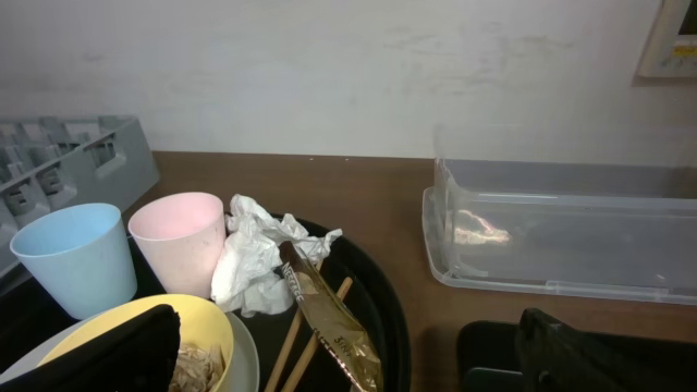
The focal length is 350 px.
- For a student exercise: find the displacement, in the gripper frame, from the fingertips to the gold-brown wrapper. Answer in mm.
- Left by 5 mm, down by 133 mm, forward by 128 mm
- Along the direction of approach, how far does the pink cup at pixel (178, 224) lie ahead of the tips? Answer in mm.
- 220 mm
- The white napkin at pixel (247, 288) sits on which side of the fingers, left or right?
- Left
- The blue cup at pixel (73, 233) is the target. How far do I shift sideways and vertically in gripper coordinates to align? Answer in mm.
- Left by 251 mm, down by 95 mm
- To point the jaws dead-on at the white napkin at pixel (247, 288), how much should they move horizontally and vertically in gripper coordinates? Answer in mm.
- Left by 87 mm, down by 133 mm
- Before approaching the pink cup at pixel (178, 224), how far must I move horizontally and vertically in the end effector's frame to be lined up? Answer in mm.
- Left by 161 mm, down by 94 mm
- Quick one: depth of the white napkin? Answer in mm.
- 312 mm
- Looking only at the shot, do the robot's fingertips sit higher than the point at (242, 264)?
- No
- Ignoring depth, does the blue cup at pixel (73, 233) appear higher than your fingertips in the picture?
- Yes
